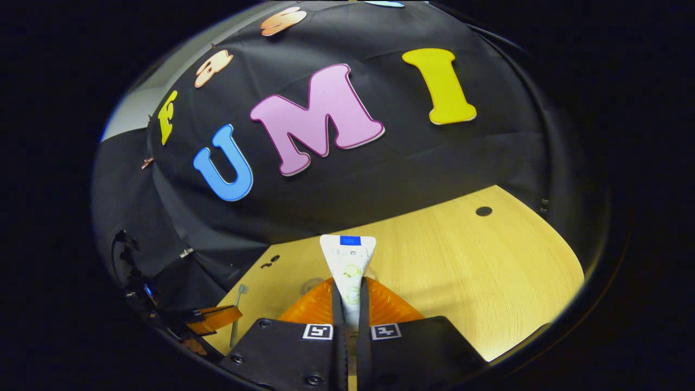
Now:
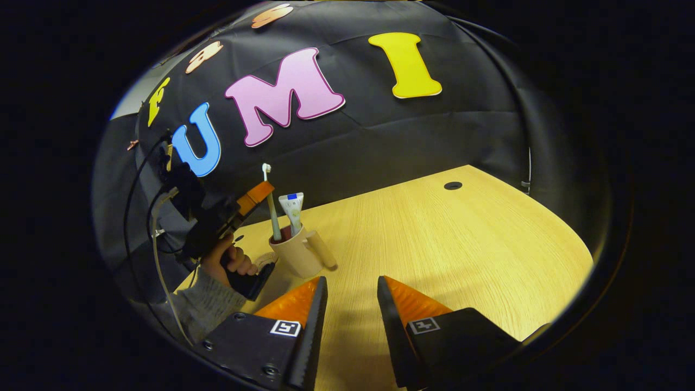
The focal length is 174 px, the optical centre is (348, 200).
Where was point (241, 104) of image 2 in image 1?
[271, 128]
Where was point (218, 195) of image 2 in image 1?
[250, 217]
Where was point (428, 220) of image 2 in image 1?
[464, 251]
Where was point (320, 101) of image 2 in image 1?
[358, 129]
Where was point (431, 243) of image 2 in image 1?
[467, 274]
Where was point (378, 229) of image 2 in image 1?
[422, 259]
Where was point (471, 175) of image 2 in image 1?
[498, 198]
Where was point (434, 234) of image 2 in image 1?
[469, 266]
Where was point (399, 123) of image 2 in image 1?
[436, 150]
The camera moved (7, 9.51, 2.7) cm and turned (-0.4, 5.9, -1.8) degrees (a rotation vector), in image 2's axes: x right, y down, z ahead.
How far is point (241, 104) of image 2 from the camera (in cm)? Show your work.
Same point in image 1: (271, 128)
Lens distortion: too large to triangulate
Depth by eye ≈ 41.5 cm
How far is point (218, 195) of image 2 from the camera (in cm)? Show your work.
Same point in image 1: (250, 217)
Lens distortion: too large to triangulate
Depth by eye ≈ 61.0 cm
